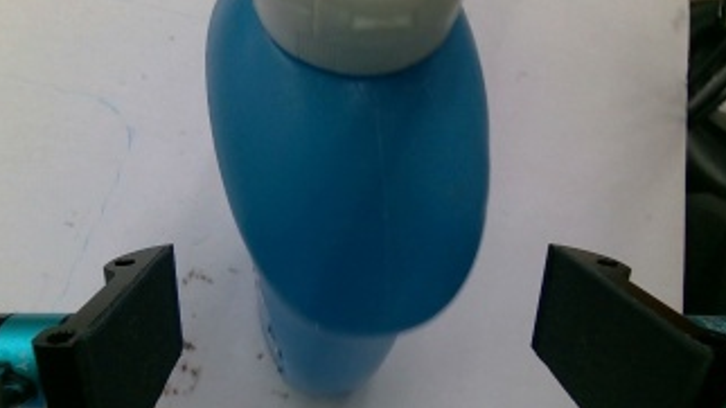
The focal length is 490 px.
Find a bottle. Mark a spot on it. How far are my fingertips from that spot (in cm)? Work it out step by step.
Where the fingertips would meet: pixel (357, 296), depth ≈ 11.4 cm
Bottle: pixel (350, 206), depth ≈ 8.2 cm
Ahead = object depth − fingertip depth = 8.2 − 11.4 = -3.2 cm
Right of the fingertips ≈ -0.4 cm
Down from the fingertips ≈ -1.7 cm
Total distance = √(ahead² + right² + down²) = √((-3.2)² + (-0.4)² + (-1.7)²) = 3.6 cm
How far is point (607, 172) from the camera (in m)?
0.28
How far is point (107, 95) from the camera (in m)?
0.28
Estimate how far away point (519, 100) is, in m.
0.29
